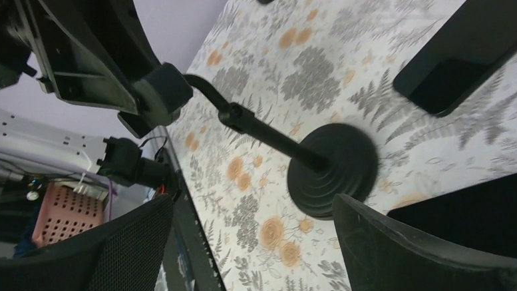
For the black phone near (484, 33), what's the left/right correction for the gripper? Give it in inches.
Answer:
Right by 7.9 inches
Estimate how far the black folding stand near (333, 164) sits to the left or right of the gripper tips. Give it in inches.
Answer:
Right by 3.4 inches
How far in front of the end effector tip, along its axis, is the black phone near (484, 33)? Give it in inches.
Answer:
6.5 inches
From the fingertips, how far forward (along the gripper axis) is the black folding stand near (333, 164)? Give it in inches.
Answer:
4.6 inches
